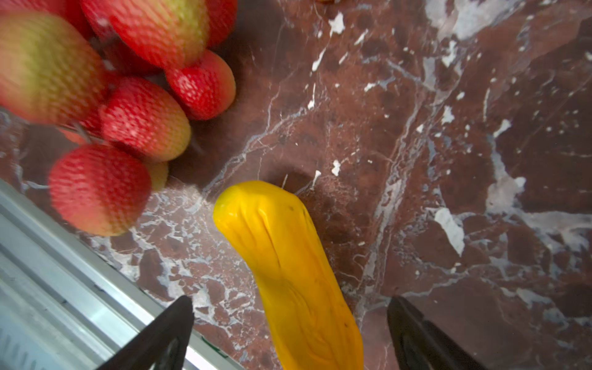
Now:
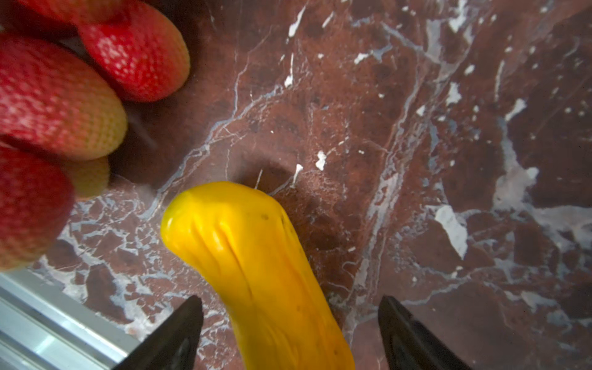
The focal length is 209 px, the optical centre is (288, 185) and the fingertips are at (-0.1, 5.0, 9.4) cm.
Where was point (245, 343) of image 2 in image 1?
[272, 308]
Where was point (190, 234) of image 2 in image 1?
[236, 217]
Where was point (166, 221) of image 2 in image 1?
[218, 206]
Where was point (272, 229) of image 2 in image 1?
[296, 218]
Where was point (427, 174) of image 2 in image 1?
[427, 181]
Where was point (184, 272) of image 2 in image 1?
[219, 258]
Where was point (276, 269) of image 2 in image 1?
[299, 249]
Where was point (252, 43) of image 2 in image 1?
[283, 75]
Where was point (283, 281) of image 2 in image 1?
[304, 259]
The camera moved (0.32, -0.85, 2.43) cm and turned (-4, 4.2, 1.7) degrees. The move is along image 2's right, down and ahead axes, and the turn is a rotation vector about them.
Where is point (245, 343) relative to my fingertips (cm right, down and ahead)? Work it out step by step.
In image 1: (272, 308)
Lens distortion: small
Corrected for the turn = (272, 308) rotated by (4, -4.2, -1.7) degrees = (261, 291)
Shift in y = 291 - 343 = -52 px
Pixels from centre = 291 - 185 = 106 px
Depth = (focal length * move down - pixels from centre * move ahead) / shift = (209 * (-0.85) - 106 * 2.43) / (-52) = (-177.65 - 257.58) / (-52) = -435.23 / (-52) = 8.4 cm
Right of the camera ≈ -1.7 cm
Down from the camera ≈ 5.9 cm
Offset = (right, down, depth) - fingertips = (-1.7, 5.9, 8.4) - (-0.1, 5.0, 9.4) = (-1.6, 0.9, -1.0) cm
Would the fingertips close on that exact spot? yes
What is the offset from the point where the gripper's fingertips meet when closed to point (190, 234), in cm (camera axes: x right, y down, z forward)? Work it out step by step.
In image 1: (236, 217)
Lens distortion: small
Corrected for the turn = (236, 217) rotated by (4, -4.2, -1.7) degrees = (221, 204)
Shift in x = 221 - 190 = 31 px
Pixels from centre = 221 - 288 = -67 px
Depth = (focal length * move right - pixels from centre * move ahead) / shift = (209 * 0.32 - (-67) * 2.43) / 31 = (66.88 - (-162.81)) / 31 = 229.69 / 31 = 7.4 cm
Right of the camera = (x - centre x) * depth / focal length = (190 - 288) * 7.4 / 209 = -3.5 cm
Down from the camera = (y - centre y) * depth / focal length = (234 - 185) * 7.4 / 209 = 1.7 cm
Offset = (right, down, depth) - fingertips = (-3.5, 1.7, 7.4) - (-0.1, 5.0, 9.4) = (-3.4, -3.3, -2.0) cm
Would the fingertips close on that exact spot? no
